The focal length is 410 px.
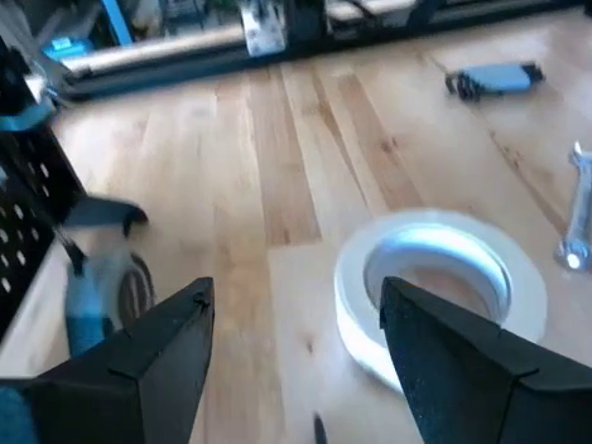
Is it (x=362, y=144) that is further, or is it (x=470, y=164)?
(x=362, y=144)

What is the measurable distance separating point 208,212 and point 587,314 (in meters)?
0.282

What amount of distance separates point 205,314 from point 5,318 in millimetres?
273

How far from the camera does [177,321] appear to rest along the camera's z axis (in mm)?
75

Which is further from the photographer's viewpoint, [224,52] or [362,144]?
[224,52]

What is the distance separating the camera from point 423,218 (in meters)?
0.278

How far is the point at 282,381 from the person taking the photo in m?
0.246

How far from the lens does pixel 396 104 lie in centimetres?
45.1

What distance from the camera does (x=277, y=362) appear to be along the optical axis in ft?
0.838

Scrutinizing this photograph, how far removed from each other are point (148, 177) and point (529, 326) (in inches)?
13.75

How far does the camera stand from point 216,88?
0.532 m

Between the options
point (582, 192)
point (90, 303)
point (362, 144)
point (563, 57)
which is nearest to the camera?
point (90, 303)

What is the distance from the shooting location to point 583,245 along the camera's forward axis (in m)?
0.287

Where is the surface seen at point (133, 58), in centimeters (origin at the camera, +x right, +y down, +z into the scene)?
(-24.6, -24.7, 59.9)

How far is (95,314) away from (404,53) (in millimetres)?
482

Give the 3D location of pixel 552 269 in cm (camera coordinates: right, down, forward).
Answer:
(17.0, 3.2, 28.3)

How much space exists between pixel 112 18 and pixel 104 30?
17.5 cm

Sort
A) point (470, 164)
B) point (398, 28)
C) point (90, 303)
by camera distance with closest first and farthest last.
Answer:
point (90, 303)
point (470, 164)
point (398, 28)

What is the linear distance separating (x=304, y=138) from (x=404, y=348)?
352 mm

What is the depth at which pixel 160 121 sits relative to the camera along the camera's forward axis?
488mm

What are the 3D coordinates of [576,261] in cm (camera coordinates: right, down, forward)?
(18.4, 2.6, 28.0)

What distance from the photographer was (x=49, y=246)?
332 millimetres

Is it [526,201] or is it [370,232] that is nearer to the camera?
[370,232]
